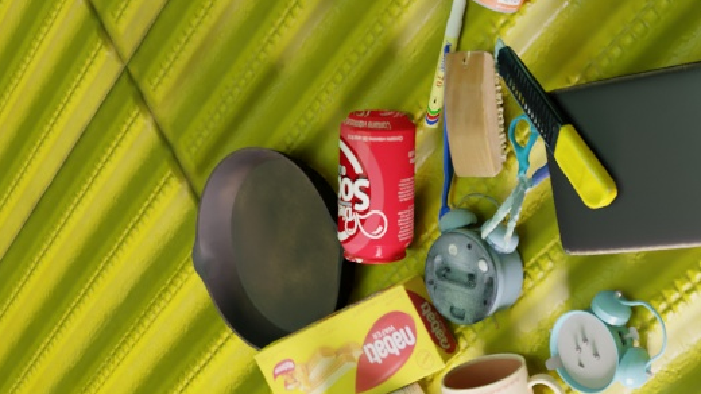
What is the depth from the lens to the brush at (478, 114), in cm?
115.0
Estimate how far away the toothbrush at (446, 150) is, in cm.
118.6
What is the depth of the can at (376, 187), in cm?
121.8
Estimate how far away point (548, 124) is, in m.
1.010
